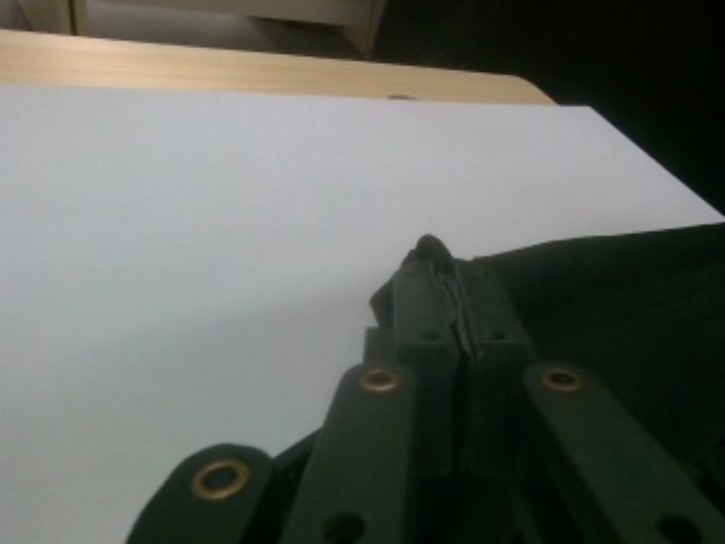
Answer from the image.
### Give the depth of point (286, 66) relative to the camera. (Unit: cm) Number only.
43.1

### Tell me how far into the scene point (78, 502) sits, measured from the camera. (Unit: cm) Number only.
15.0

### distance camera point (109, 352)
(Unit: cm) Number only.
18.5

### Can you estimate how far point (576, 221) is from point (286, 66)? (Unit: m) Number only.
0.276

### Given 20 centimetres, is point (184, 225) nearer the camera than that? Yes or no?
No

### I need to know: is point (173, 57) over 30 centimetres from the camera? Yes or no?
Yes

